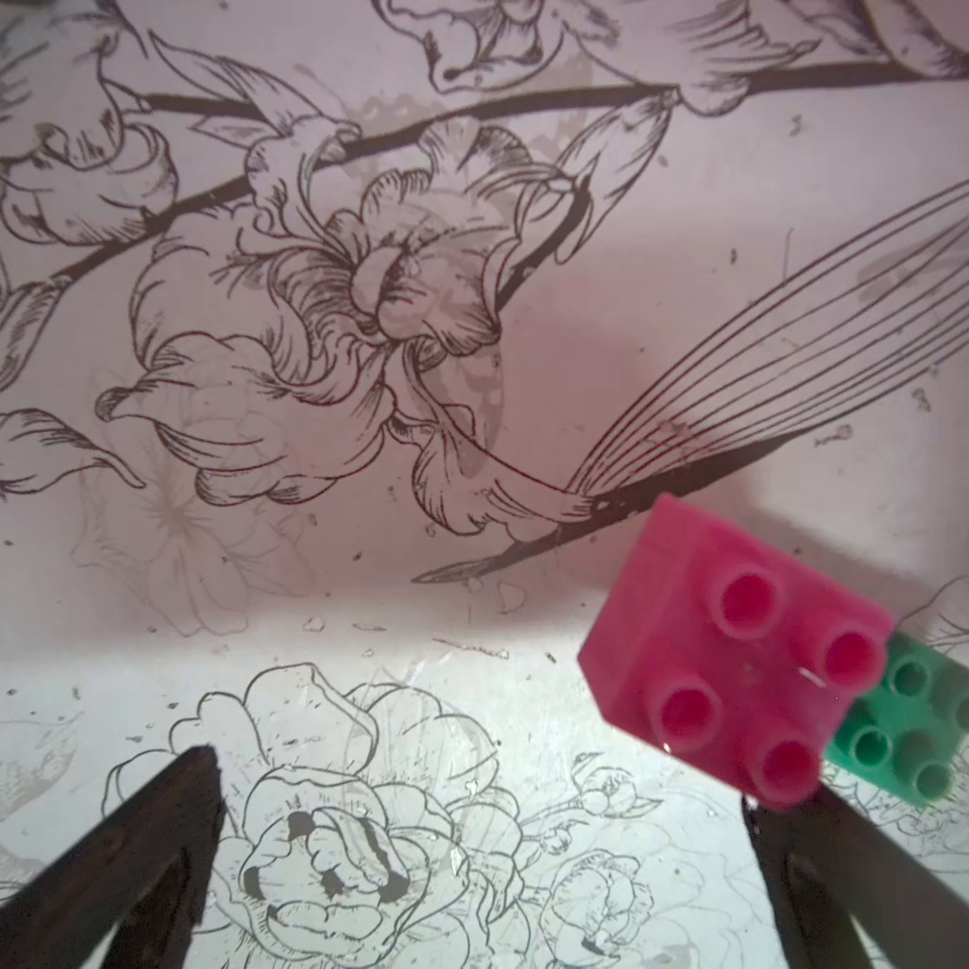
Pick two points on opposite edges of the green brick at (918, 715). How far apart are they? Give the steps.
Real span ≈ 2.9 cm
Edge pixels: (878, 787), (950, 660)
Span in pixels = sqrt((950 - 878)^2 + (787 - 660)^2) = 146 px
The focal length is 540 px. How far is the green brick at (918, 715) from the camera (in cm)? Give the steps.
Distance = focal length * real span / span in pixels = 540 * 2.9 / 146 = 10.7 cm
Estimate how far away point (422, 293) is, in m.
0.125
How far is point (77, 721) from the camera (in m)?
0.130
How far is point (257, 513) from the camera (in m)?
0.128
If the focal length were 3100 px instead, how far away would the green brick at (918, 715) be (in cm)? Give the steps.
Distance = focal length * real span / span in pixels = 3100 * 2.9 / 146 = 61.6 cm
